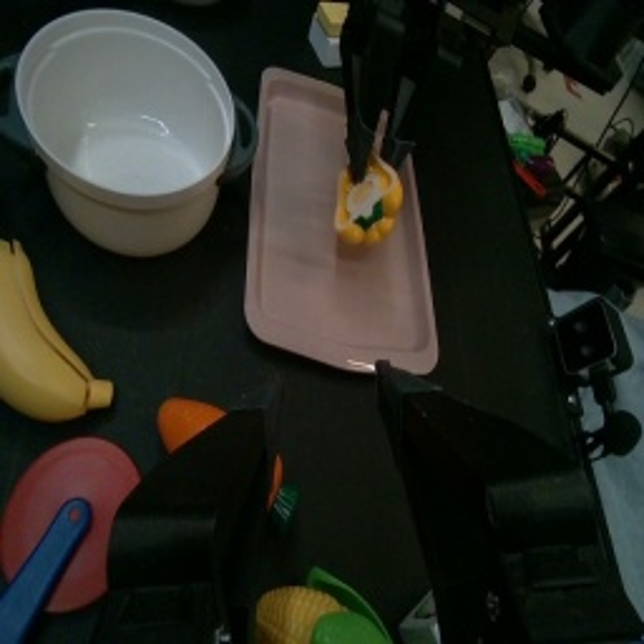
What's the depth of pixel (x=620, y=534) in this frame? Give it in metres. 0.381
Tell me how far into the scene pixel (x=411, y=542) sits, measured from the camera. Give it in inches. 10.3
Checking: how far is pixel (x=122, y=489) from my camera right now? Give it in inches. 8.3
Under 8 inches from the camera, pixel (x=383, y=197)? no
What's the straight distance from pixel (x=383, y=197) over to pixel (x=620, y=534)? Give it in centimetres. 34.6
